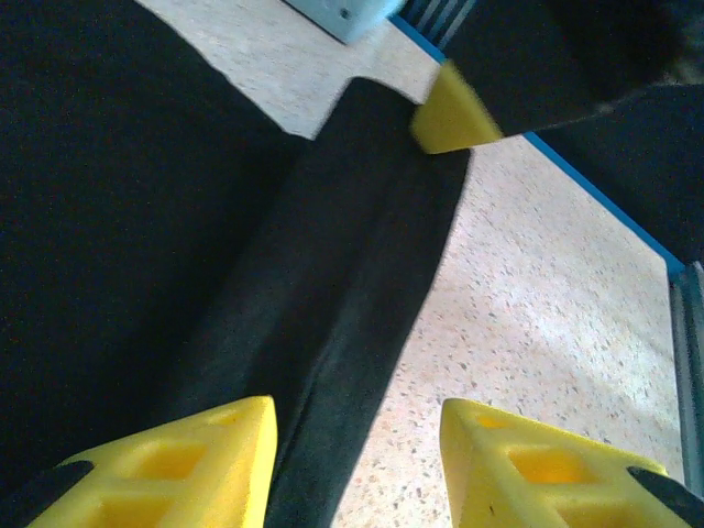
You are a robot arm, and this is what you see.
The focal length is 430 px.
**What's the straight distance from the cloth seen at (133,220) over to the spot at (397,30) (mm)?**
A straight line from the cloth seen at (133,220) to the spot at (397,30) would be 412 mm long.

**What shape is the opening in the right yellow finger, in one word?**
Rectangular

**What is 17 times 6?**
It is 102

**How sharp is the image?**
Somewhat blurry and grainy

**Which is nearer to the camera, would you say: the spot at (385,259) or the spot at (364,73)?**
When the spot at (385,259) and the spot at (364,73) are compared by distance to the camera, the closer is the spot at (385,259).

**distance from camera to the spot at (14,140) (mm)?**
In this image, the depth of the spot at (14,140) is roughly 173 mm.

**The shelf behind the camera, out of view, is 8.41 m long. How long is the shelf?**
8.41 m

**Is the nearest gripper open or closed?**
It is open

